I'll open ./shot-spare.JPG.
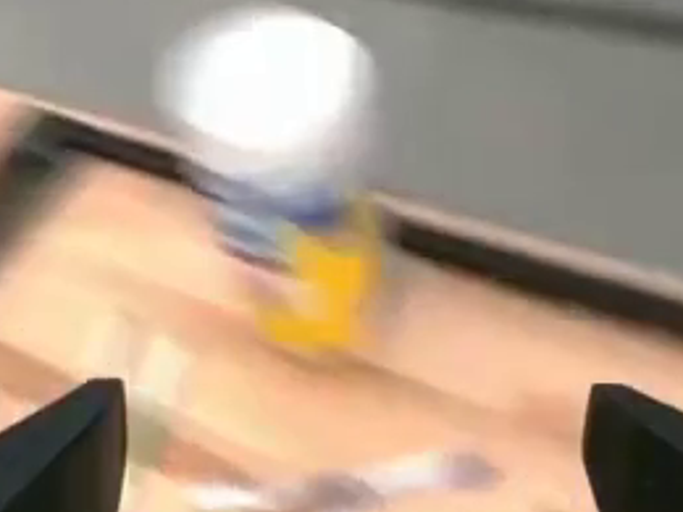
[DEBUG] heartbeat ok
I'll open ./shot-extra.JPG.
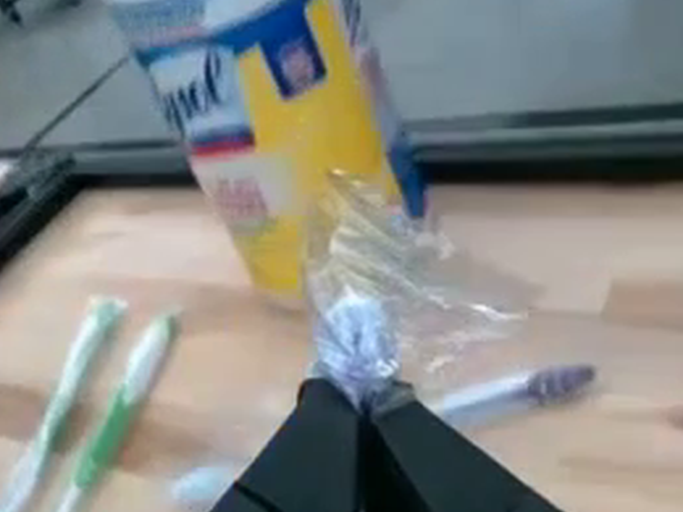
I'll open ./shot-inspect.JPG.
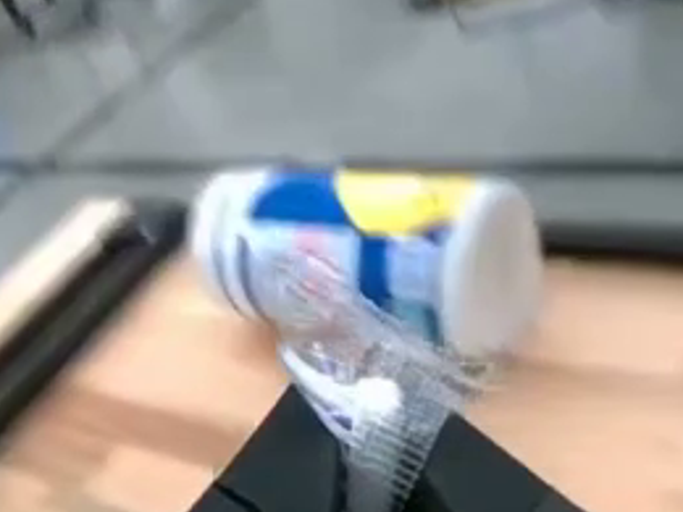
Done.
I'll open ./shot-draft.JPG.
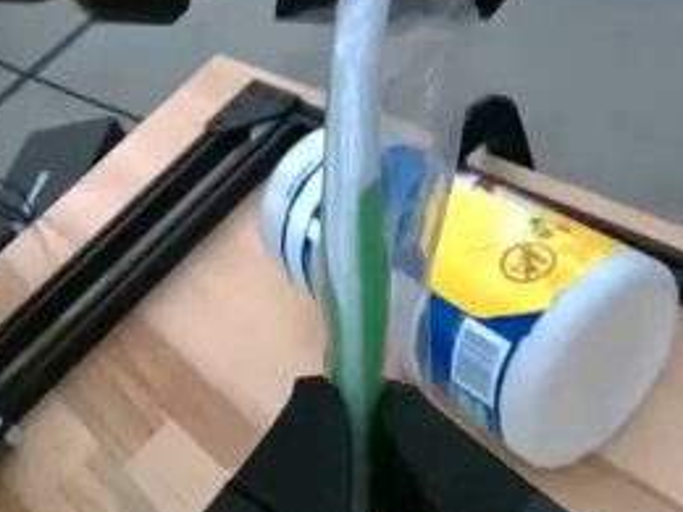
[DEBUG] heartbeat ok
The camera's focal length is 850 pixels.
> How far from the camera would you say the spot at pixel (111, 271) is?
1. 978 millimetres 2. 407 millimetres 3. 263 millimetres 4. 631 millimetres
4
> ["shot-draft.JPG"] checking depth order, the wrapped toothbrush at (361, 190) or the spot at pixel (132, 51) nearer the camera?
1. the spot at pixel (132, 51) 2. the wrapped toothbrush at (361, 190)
2
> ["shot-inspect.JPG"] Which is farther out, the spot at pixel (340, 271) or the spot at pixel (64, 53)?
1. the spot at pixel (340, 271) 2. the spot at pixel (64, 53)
2
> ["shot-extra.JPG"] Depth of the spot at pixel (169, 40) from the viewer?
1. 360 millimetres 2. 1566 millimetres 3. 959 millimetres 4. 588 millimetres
1
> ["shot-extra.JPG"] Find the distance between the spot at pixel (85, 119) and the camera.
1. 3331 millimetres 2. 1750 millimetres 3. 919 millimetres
1
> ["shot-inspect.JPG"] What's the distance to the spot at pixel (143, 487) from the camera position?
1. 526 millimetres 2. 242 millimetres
1
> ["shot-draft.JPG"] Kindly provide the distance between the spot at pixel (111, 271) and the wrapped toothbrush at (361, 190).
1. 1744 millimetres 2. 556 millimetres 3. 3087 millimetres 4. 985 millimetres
2
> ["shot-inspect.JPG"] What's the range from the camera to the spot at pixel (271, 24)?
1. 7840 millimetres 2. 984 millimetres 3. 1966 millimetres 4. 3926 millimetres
4
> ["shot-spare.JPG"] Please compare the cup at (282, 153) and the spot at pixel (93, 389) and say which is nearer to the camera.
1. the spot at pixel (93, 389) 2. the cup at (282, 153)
1
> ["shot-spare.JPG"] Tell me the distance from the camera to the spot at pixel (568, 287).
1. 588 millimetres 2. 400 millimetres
1
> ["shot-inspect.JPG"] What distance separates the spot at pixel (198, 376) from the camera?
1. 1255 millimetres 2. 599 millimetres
2
